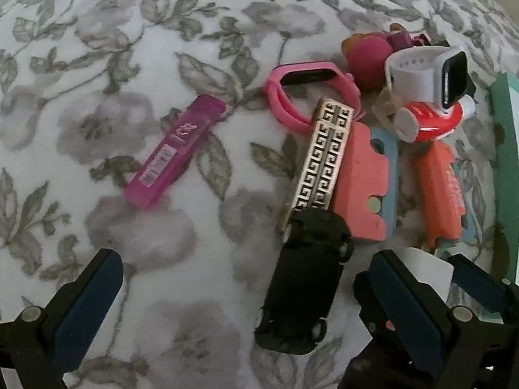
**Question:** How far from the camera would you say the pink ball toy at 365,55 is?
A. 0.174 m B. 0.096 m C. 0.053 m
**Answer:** A

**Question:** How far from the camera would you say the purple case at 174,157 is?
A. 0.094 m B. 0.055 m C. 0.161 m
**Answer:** C

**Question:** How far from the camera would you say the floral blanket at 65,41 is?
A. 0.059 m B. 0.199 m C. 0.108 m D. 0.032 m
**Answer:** B

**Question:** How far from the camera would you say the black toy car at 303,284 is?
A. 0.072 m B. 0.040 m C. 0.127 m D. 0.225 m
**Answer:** C

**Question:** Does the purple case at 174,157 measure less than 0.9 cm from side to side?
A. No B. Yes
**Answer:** A

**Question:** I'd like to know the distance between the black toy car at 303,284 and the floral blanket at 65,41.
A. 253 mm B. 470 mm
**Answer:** A

